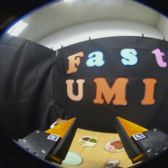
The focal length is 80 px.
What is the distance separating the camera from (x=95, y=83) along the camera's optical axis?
34.16 inches

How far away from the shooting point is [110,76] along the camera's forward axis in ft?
2.599

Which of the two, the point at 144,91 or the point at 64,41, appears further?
the point at 64,41

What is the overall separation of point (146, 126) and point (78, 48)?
1.547 m

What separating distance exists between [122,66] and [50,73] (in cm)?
109.4

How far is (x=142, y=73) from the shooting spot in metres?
0.620

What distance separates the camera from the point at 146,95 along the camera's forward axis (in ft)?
1.894

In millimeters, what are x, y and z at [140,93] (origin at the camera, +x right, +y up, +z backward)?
(566, -109, -610)

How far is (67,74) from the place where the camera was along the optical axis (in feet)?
3.661

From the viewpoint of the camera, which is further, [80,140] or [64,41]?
[64,41]

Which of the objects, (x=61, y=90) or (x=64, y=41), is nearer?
(x=61, y=90)

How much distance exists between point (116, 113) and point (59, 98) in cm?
84.7

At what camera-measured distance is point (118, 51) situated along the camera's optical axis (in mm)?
784

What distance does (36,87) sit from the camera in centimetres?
98.0

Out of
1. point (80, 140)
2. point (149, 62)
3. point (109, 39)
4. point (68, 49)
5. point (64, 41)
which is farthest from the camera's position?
point (64, 41)

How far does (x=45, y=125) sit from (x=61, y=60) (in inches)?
49.89

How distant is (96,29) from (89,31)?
0.129 m

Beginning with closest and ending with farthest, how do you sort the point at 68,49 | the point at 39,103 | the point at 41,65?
the point at 39,103 → the point at 41,65 → the point at 68,49

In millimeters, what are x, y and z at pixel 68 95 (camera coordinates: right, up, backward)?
(-227, -176, -1061)

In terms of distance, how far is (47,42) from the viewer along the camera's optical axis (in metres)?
1.527

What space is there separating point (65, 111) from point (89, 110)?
479 millimetres

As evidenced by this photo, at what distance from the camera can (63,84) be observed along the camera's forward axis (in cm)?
112.8

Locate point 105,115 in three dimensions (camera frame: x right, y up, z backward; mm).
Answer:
(229, -399, -768)
